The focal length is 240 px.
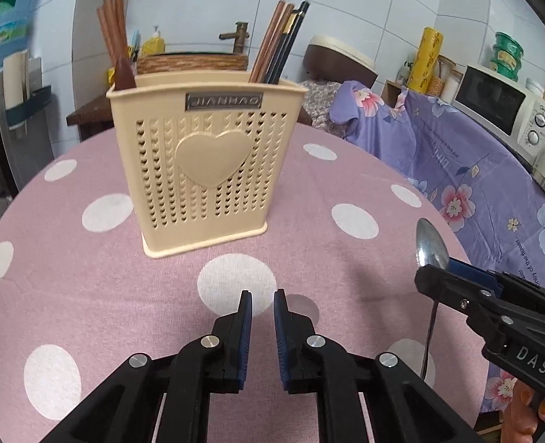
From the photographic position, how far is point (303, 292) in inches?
8.17

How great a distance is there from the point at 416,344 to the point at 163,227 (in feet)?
0.880

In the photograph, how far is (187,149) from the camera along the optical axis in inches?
5.75

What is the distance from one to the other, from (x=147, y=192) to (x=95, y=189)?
0.184m

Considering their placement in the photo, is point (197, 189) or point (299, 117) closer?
point (197, 189)

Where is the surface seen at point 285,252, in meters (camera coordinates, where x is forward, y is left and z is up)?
(0.240, -0.014, -0.031)

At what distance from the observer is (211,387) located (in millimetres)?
61

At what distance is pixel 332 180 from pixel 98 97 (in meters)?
0.902

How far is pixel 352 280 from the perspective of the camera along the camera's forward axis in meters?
0.228

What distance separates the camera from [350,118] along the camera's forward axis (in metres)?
0.585

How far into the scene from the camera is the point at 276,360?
0.513ft

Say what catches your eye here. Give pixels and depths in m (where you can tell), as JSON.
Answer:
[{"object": "cream perforated utensil holder", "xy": [201, 171], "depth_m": 0.165}, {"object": "spoon", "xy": [431, 244], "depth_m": 0.128}, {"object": "round table", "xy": [70, 286], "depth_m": 0.154}, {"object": "purple floral cloth", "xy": [472, 179]}, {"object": "microwave", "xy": [499, 107]}]

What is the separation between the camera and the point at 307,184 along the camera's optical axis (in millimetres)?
347

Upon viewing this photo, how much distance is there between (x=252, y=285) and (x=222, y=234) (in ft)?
0.194

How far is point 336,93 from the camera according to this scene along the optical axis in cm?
64.9

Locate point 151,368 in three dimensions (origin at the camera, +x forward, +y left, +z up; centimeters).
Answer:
(5.9, 4.0, -4.8)

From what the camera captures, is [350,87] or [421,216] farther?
[350,87]
